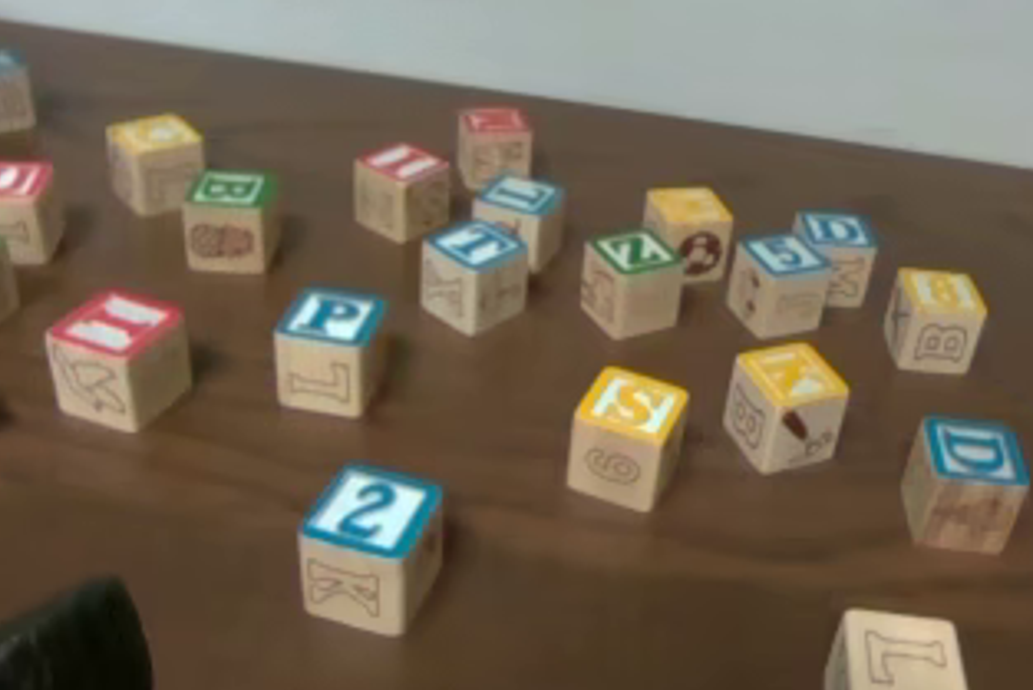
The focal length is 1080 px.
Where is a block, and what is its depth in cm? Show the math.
Location: (374, 523)
Endpoints: (349, 622), (392, 473)
Size in the image = sqrt((392 - 349)^2 + (622 - 473)^2) = 155 px
Actual size ≈ 4.1 cm
Distance from the camera = focal length * actual size / size in the image = 1080 * 4.1 / 155 = 28.6 cm
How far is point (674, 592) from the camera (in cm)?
31.9
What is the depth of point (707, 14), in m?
0.587
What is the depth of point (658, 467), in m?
0.333
